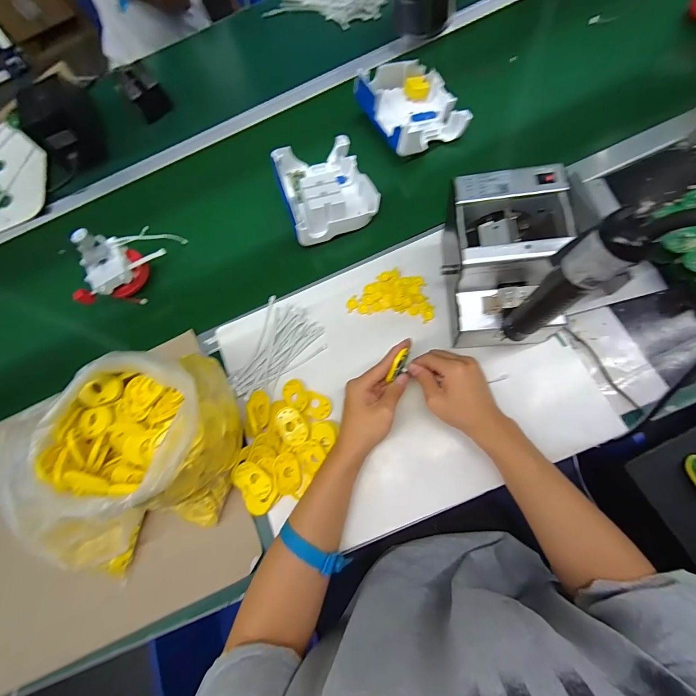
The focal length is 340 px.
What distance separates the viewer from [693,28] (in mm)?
640

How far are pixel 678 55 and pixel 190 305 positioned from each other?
109.2 centimetres

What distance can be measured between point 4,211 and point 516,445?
110.3 centimetres

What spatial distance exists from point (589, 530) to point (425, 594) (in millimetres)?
200

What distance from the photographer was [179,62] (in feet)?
3.256

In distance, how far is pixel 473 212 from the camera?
0.440 m

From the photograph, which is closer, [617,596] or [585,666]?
[585,666]

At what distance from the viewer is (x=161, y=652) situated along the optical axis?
802mm

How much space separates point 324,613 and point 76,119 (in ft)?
3.376

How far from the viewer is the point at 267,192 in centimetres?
79.2

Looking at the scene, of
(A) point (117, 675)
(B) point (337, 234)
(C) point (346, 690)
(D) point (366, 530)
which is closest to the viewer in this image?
(C) point (346, 690)

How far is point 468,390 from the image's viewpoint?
41.5 cm

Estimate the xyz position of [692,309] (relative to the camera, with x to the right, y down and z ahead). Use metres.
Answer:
(0.463, -0.051, 0.464)

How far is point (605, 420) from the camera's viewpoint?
1.460 feet

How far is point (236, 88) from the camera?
1087mm

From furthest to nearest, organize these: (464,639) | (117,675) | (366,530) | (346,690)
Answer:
(117,675)
(366,530)
(464,639)
(346,690)

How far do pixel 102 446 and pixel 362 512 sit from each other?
32.6 centimetres

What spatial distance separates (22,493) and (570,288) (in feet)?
2.196

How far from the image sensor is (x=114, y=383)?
0.422 m

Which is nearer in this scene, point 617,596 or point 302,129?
point 617,596

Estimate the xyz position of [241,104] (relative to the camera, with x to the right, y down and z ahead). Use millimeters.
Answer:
(-343, -788, 1115)

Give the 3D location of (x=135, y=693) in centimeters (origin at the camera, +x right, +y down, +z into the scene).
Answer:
(-69.2, 112.6, 112.4)

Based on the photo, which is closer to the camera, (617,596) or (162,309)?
(617,596)
